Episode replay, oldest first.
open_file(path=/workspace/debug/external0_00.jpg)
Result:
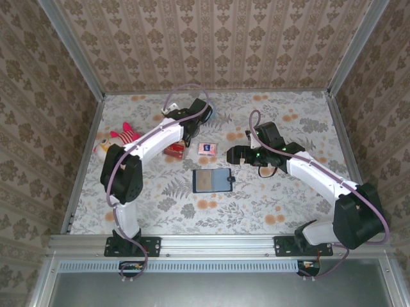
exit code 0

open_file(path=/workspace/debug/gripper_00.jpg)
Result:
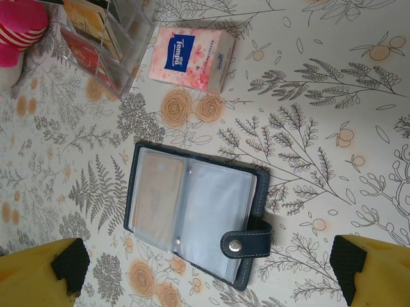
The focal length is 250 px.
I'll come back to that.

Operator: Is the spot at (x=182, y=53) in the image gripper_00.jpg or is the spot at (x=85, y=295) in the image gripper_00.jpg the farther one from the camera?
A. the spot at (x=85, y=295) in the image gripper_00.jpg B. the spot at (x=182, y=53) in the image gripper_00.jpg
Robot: A
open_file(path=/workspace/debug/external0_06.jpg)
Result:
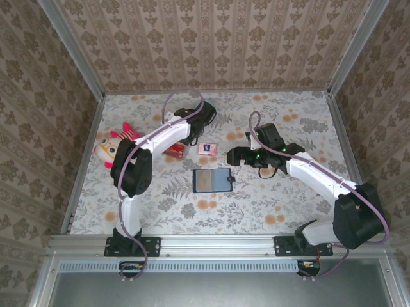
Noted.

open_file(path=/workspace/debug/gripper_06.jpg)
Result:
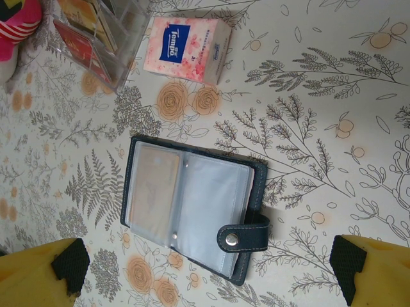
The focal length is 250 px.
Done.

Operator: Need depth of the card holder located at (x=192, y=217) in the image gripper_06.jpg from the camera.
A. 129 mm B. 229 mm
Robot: B
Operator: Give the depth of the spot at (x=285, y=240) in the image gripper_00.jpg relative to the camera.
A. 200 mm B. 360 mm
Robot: A
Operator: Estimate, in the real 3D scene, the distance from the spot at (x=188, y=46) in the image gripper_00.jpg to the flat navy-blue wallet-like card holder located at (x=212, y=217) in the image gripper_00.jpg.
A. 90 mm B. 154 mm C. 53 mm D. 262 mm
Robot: B
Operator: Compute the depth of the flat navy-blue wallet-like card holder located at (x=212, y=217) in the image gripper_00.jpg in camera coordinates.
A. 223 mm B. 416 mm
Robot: A
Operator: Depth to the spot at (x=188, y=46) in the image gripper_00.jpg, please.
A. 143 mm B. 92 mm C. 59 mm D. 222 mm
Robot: D
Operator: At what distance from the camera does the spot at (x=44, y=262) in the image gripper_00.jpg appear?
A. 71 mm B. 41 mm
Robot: A
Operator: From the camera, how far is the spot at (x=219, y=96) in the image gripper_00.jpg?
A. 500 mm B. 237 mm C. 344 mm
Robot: B
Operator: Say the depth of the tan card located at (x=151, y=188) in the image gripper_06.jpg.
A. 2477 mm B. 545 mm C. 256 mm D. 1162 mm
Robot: C
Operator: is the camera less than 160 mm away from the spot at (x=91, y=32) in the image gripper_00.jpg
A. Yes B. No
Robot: B
